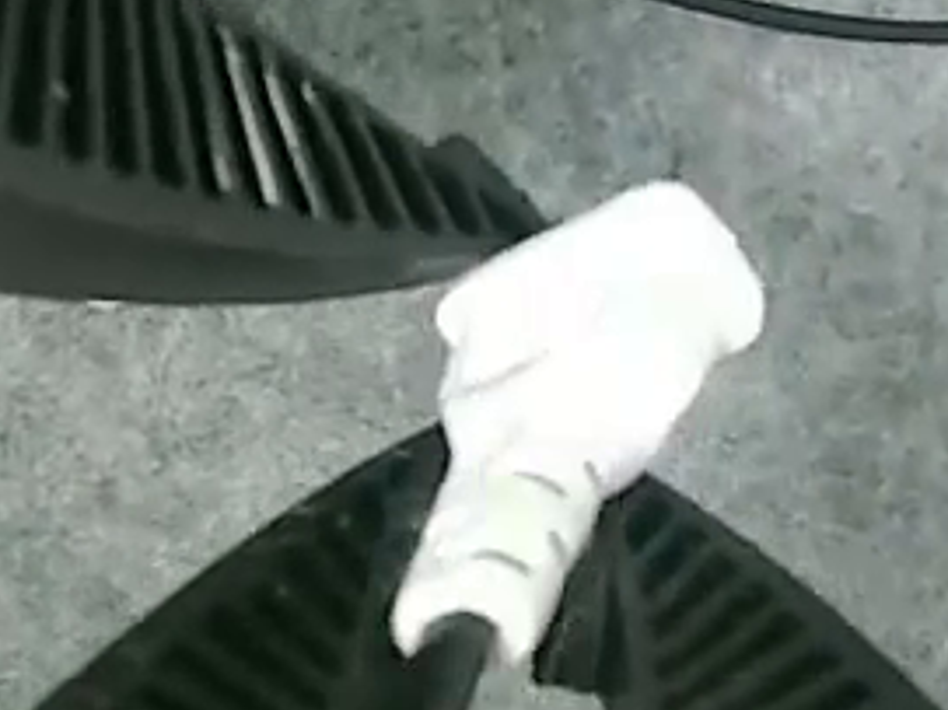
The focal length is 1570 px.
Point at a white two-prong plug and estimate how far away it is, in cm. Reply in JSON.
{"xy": [585, 330], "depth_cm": 11.9}
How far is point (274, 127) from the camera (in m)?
0.11
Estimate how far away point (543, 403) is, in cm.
11.7
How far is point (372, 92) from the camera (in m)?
0.22
